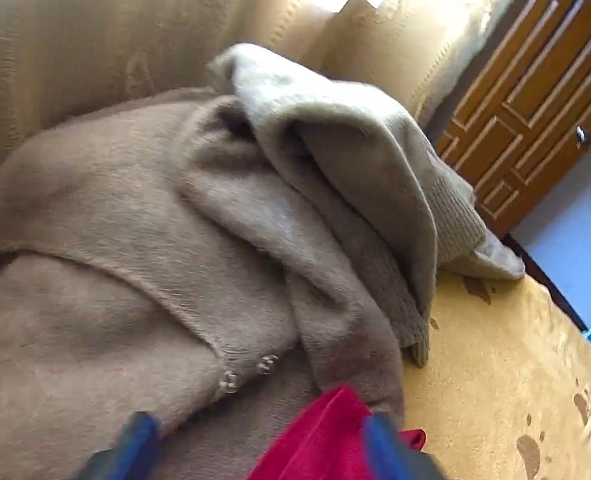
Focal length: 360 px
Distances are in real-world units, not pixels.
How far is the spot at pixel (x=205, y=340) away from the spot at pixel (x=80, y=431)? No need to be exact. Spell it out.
sixty-four millimetres
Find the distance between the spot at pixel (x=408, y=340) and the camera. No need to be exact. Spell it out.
one hundred eighty-nine millimetres
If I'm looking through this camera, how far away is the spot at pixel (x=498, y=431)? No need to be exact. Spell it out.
two hundred twenty-eight millimetres
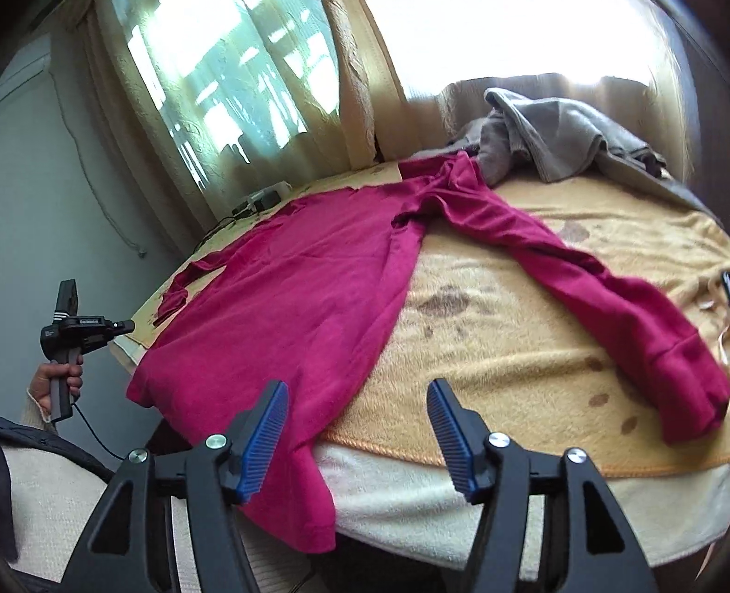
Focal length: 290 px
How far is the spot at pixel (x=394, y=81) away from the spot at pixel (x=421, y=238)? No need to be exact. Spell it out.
four hundred forty-seven millimetres
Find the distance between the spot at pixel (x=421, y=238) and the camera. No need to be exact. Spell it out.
two hundred ninety-seven millimetres
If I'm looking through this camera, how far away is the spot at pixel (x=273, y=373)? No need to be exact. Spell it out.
two hundred twenty-two millimetres
